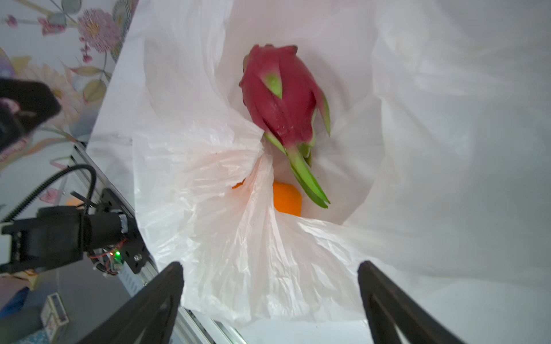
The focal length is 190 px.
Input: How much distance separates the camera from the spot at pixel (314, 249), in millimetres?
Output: Roughly 151 millimetres from the viewpoint.
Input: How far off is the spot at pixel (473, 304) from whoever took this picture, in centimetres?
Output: The camera is 17.7 centimetres from the spot at pixel (473, 304).
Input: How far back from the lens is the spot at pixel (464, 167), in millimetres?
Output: Somewhere near 188 millimetres.
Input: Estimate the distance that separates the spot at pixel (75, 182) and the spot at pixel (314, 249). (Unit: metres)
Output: Around 0.664 metres.
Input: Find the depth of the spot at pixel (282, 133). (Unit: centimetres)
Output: Maybe 20.9 centimetres.
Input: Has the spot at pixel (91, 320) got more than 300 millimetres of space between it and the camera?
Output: Yes
